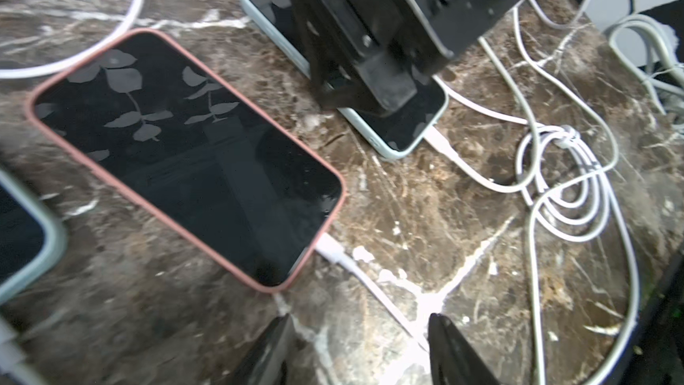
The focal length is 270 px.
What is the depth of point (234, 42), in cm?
18.0
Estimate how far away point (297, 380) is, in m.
0.13
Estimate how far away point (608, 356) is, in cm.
19.4
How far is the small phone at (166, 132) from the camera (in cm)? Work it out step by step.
Real size: about 15.4 cm
Endpoints: (80, 64), (312, 248)
Size in the image = sqrt((312 - 80)^2 + (248 - 64)^2) = 296 px
Distance from the camera = focal length * real size / size in the image = 270 * 15.4 / 296 = 14.0 cm
